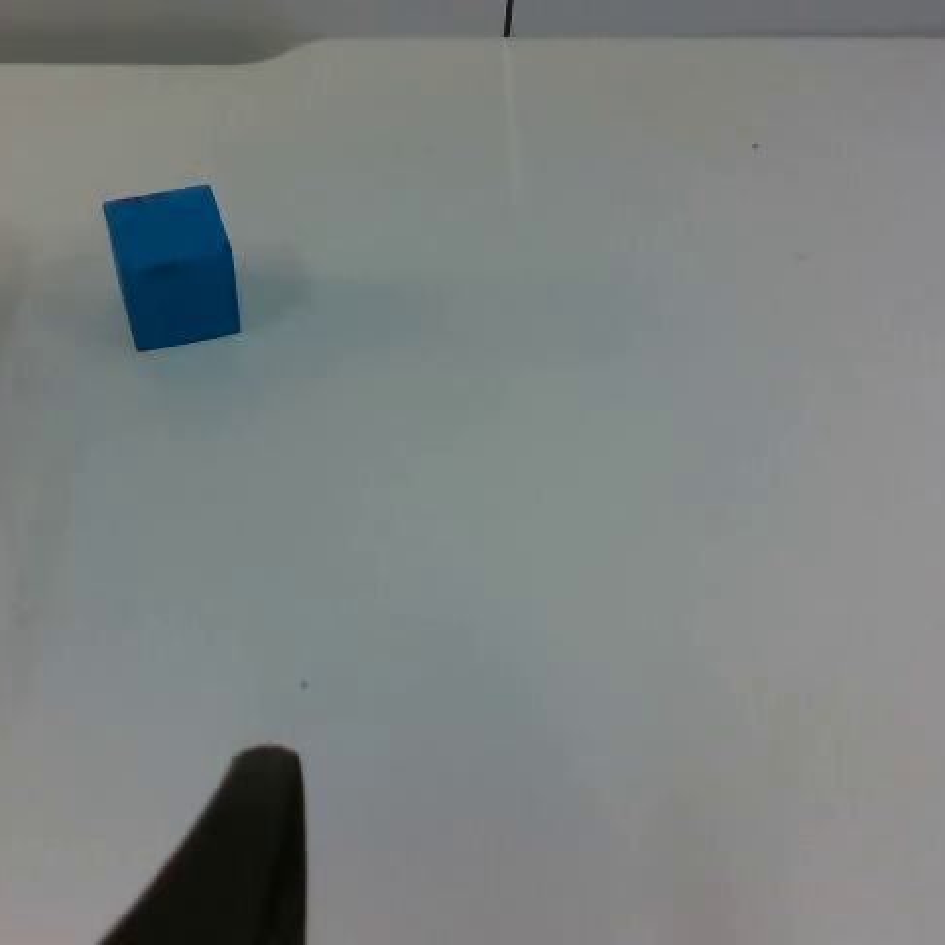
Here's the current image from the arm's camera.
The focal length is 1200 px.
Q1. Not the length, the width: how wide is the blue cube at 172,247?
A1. It measures about 51 mm.

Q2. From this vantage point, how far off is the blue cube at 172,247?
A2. Looks like 530 mm.

